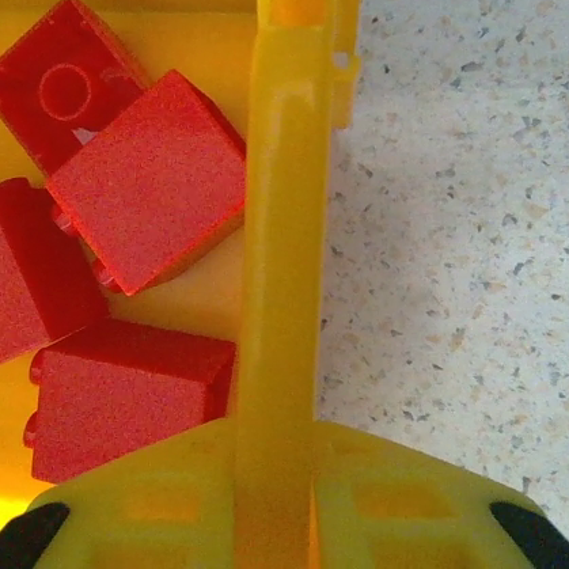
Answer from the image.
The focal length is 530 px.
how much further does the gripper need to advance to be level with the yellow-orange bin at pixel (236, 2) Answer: Still 0.072 m.
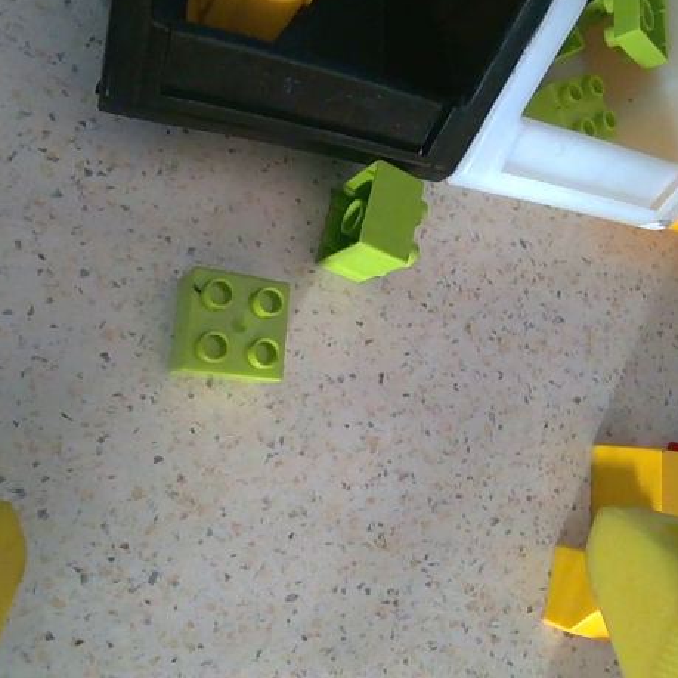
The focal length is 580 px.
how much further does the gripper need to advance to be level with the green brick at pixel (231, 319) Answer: Still 0.087 m.
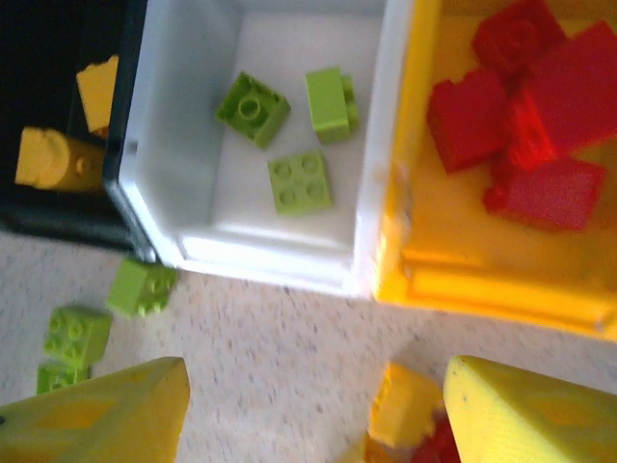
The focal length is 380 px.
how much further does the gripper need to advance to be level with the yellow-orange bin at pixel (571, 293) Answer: Still 0.071 m.
